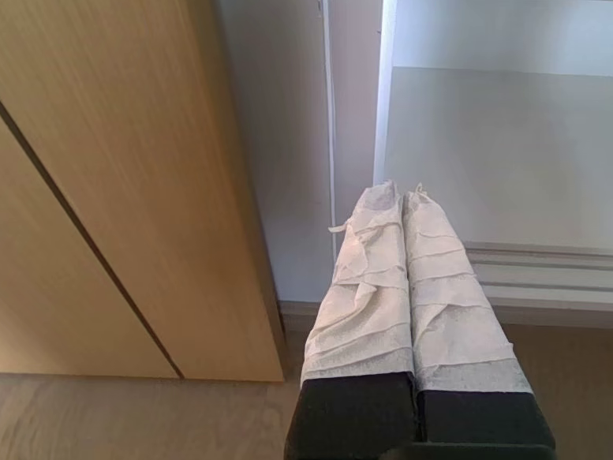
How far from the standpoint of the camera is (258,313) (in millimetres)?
601

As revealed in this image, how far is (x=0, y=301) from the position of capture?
0.616m

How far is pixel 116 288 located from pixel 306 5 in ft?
1.175

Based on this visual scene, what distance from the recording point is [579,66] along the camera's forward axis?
107.9 cm

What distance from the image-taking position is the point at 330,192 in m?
0.582

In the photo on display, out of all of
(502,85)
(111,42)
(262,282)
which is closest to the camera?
(111,42)

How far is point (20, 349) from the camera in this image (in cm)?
73.3

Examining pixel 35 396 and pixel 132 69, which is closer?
pixel 132 69

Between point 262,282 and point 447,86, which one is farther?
point 447,86

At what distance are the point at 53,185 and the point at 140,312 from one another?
23.1 centimetres

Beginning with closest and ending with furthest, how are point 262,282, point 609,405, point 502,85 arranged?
1. point 262,282
2. point 609,405
3. point 502,85

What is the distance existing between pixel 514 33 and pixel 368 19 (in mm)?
763

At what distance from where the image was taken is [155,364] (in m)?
0.748

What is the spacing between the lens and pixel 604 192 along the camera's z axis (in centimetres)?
89.1

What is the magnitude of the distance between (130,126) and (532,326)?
0.711 metres

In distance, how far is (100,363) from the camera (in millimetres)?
753

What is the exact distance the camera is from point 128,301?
1.956 feet

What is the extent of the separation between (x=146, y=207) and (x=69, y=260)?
0.135m

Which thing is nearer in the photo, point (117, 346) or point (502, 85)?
point (117, 346)

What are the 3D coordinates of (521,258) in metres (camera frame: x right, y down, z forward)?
(0.358, 0.047, 0.821)

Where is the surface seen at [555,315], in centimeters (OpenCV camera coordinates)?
(40.6, 13.9, 80.2)

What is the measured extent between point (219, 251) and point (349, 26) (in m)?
0.237

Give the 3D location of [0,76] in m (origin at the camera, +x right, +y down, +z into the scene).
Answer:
(-0.200, -0.101, 0.351)
